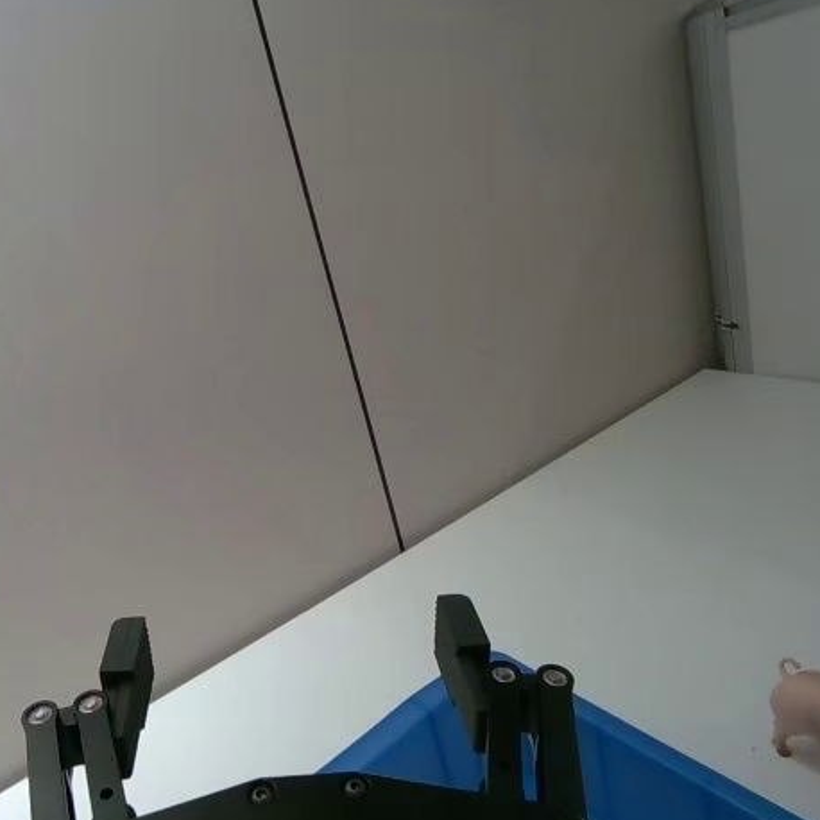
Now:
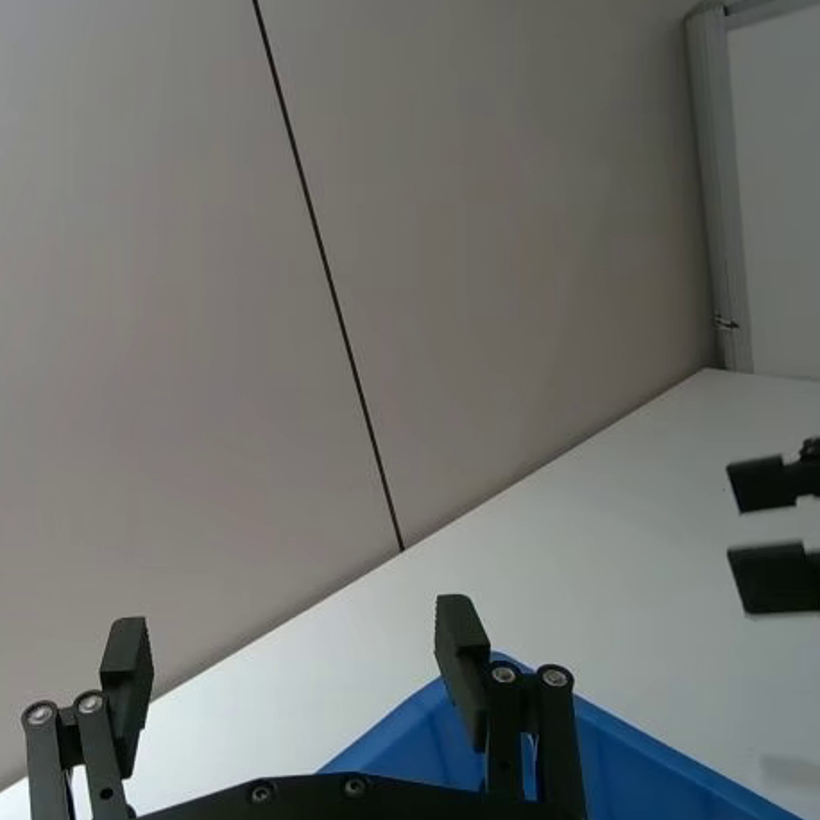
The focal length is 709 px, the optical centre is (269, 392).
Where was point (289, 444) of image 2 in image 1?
[289, 445]
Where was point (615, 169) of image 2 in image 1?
[615, 169]
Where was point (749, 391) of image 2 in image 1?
[749, 391]
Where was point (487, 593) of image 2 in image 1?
[487, 593]
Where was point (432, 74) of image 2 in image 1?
[432, 74]
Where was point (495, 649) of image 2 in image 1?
[495, 648]
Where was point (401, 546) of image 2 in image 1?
[402, 547]
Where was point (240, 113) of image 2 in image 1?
[240, 113]
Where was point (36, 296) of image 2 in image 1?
[36, 296]
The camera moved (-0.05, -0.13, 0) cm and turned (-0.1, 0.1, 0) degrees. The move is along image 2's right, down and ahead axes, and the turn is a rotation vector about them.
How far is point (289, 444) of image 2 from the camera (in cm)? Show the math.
In image 1: (289, 445)
Lens distortion: small
With the camera's turn undone = (289, 445) rotated by (0.1, -0.1, 0) degrees = (288, 444)
Shift in x = 288 − 289 = -1 px, too small to triangulate
Depth ≈ 56.0 cm
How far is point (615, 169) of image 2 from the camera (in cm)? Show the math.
In image 1: (615, 169)
Lens distortion: small
With the camera's turn undone = (615, 169) rotated by (0.1, -0.1, 0) degrees = (614, 168)
Shift in x = 614 − 615 = -1 px, too small to triangulate
Depth ≈ 67.1 cm
